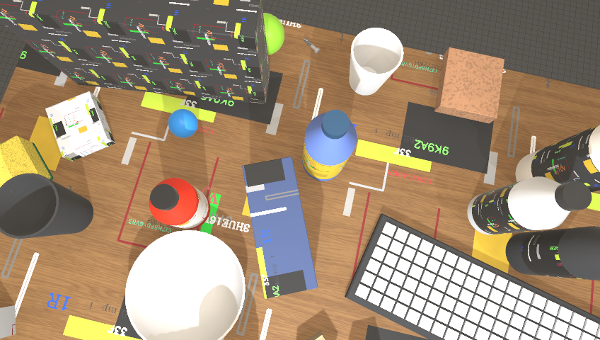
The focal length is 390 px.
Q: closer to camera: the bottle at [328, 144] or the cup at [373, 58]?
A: bottle
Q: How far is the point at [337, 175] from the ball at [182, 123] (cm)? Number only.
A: 24
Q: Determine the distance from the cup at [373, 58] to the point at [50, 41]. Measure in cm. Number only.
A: 44
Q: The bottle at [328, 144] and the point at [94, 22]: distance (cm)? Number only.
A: 29
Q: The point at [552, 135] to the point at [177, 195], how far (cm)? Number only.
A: 57
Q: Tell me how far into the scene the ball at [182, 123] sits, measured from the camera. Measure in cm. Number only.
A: 56
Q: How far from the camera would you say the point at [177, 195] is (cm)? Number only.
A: 46
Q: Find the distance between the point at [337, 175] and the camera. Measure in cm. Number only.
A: 59
